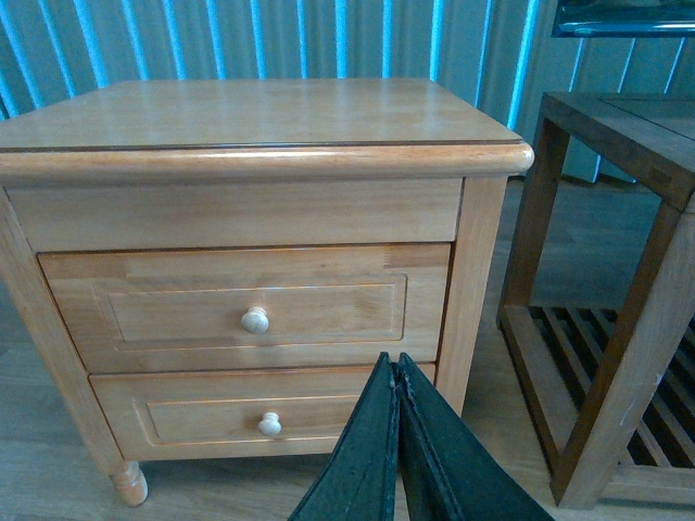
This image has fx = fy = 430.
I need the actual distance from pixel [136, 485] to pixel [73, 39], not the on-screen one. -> Estimated: 1.60 m.
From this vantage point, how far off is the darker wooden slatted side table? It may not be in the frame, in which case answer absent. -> It's 0.46 m away.
